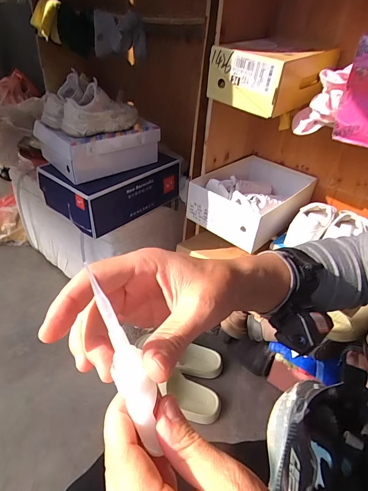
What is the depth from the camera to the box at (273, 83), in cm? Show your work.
Edges: (212, 46), (335, 65)
Real size parallel to the image plane: about 27.1 cm
Apparent size = sqrt((335 - 212)^2 + (65 - 46)^2) = 124 px
Focal length: about 310 px
Distance from the camera = focal length * real size / apparent size = 310 * 27.1 / 124 = 67.8 cm
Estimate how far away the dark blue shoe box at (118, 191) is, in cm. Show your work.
Edges: (38, 187), (180, 172)
Real size parallel to the image plane: about 40.6 cm
Apparent size = sqrt((180 - 38)^2 + (187 - 172)^2) = 143 px
Distance from the camera = focal length * real size / apparent size = 310 * 40.6 / 143 = 88.0 cm
